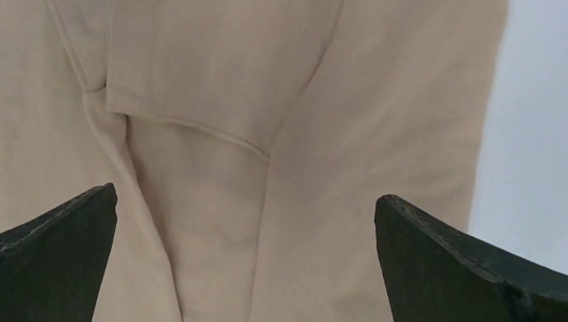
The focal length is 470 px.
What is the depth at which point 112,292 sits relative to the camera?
10.00 inches

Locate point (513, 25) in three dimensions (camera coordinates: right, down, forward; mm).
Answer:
(121, -72, 252)

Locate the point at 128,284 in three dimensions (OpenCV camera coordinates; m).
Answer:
(-0.086, 0.068, 0.253)

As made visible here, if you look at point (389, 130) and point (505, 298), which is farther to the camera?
point (389, 130)

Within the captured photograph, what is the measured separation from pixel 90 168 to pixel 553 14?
26.2cm

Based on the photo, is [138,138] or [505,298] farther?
[138,138]

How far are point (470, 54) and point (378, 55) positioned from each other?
49 mm

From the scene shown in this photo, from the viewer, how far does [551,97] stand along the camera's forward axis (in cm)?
25.5

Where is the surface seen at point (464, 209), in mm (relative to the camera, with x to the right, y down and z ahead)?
(96, 26, 258)

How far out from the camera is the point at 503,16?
251 mm

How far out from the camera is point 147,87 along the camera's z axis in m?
0.249

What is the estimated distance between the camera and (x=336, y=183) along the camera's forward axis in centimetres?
25.5

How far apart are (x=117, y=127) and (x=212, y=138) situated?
0.053m

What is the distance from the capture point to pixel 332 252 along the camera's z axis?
10.14 inches

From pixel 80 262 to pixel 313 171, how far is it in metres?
0.154

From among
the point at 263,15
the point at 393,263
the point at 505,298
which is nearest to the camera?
the point at 505,298

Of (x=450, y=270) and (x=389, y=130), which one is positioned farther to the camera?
(x=389, y=130)

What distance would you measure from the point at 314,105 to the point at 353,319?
119 millimetres

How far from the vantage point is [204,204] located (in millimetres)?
254

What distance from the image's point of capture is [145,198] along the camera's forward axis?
0.253 metres

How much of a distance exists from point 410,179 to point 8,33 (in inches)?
9.26

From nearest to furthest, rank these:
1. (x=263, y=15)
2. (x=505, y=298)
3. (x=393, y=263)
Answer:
(x=505, y=298) < (x=393, y=263) < (x=263, y=15)

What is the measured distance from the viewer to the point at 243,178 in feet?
0.833
